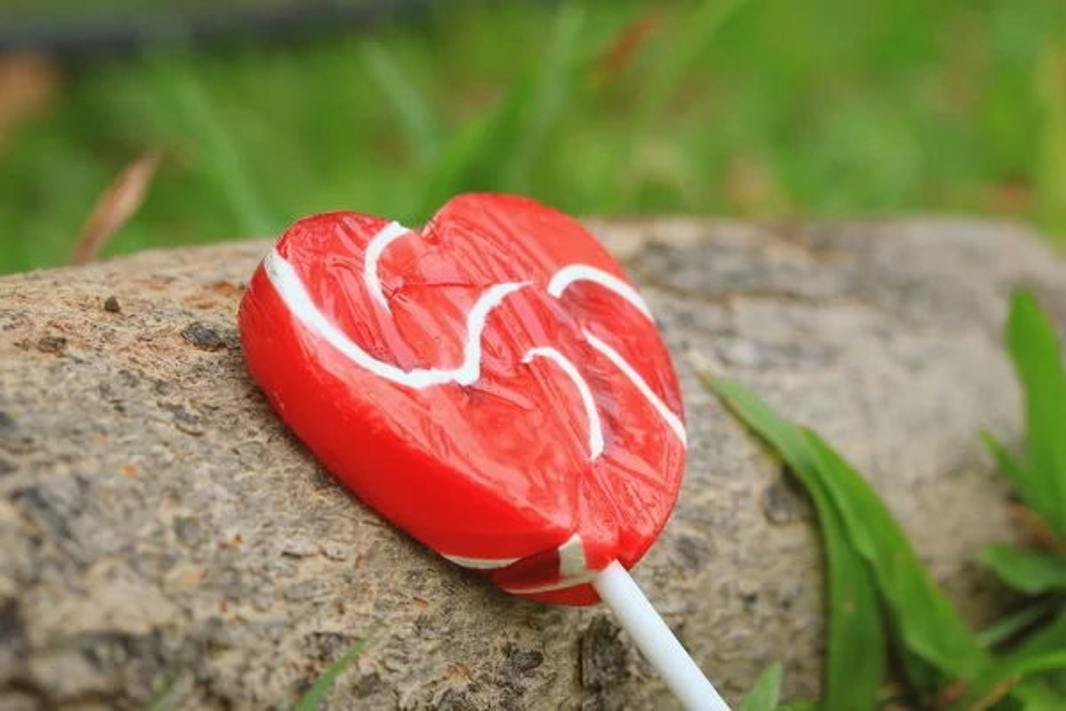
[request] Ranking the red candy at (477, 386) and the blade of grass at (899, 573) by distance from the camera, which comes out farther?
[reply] The blade of grass
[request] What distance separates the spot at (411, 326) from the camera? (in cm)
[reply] 20.5 centimetres
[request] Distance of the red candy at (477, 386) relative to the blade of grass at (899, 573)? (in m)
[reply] 0.067 metres
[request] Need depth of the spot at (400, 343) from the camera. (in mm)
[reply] 202 millimetres
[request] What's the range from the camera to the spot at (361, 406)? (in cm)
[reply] 19.5 centimetres
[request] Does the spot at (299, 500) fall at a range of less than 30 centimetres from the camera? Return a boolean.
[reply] True
